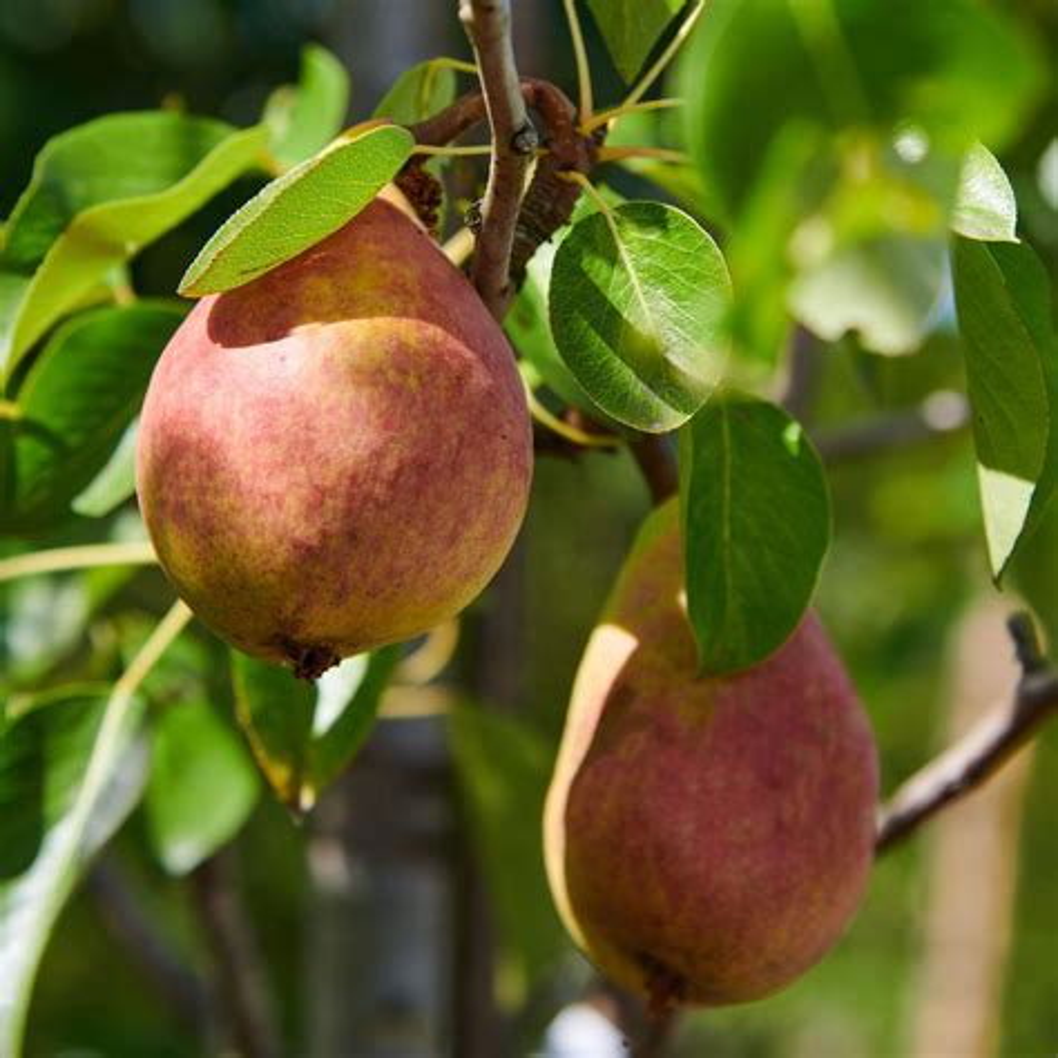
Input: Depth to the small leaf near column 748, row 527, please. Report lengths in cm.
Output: about 56.0 cm
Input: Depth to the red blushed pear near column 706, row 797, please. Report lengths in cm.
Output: about 55.5 cm
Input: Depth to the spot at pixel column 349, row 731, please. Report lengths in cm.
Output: about 60.8 cm
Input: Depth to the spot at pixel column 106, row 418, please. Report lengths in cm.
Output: about 61.5 cm
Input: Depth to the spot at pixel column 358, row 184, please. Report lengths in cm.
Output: about 49.8 cm
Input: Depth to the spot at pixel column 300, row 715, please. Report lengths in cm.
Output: about 60.3 cm
